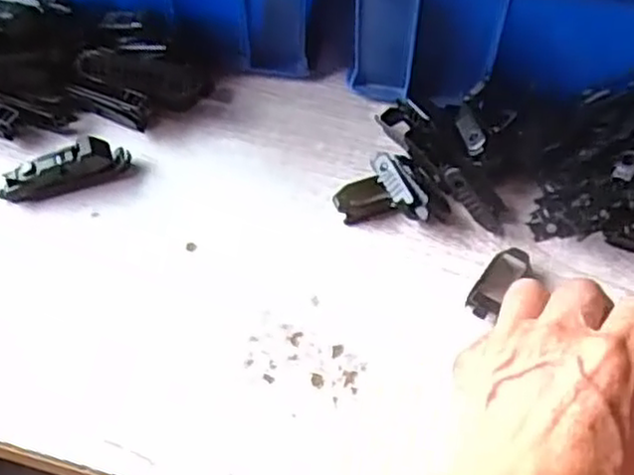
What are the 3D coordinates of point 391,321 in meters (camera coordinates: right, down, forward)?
(0.041, 0.046, 0.405)

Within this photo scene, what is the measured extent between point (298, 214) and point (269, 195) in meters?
0.023

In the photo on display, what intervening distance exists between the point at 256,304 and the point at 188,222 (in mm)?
71

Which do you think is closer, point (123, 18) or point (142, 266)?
point (142, 266)

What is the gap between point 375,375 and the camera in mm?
386

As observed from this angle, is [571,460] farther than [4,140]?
No

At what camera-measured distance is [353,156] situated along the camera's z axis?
0.475 meters

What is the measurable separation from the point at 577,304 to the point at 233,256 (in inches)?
7.56

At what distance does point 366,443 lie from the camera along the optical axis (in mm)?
366

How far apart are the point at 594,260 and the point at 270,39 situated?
0.818ft

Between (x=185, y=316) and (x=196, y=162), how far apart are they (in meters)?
0.111

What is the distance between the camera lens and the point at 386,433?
0.366m

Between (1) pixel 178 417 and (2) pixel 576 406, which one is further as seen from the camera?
(1) pixel 178 417

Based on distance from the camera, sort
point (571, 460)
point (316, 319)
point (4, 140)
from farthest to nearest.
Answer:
point (4, 140) > point (316, 319) > point (571, 460)

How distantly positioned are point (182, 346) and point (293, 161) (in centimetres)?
14.4

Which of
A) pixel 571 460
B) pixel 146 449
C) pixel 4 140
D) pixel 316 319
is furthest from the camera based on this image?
pixel 4 140

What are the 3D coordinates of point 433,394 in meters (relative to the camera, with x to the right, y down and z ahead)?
(0.059, 0.079, 0.374)

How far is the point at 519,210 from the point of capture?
0.448 m

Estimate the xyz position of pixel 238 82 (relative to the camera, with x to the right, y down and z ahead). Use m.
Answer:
(-0.055, -0.108, 0.509)

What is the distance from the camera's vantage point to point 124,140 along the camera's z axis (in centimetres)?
47.4

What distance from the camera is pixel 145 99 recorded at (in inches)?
18.31

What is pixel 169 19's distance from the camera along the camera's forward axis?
1.557ft

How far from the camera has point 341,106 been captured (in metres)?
0.497
